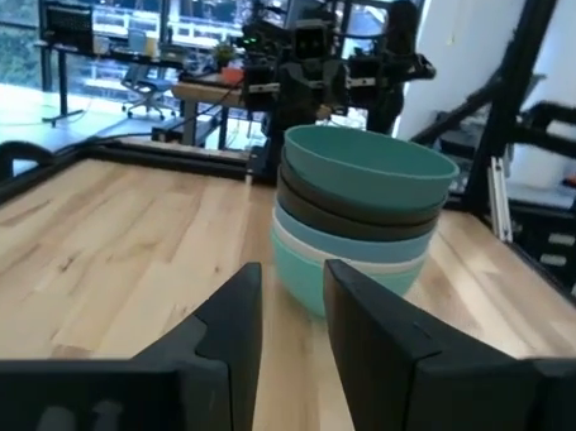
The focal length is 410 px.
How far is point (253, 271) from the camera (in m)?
0.100
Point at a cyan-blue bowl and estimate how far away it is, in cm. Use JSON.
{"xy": [399, 252], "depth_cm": 32.6}
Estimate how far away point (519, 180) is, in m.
4.453
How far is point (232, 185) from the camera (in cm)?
73.1
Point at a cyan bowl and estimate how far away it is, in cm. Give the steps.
Position in the image: (382, 183)
Opposite edges: (285, 145), (447, 190)
Size in the image = √((447 - 285)² + (190 - 145)²) = 168 px
Physical size ≈ 13.1 cm
Depth = focal length · physical size / size in the image = 410 · 13.1 / 168 = 32.0 cm
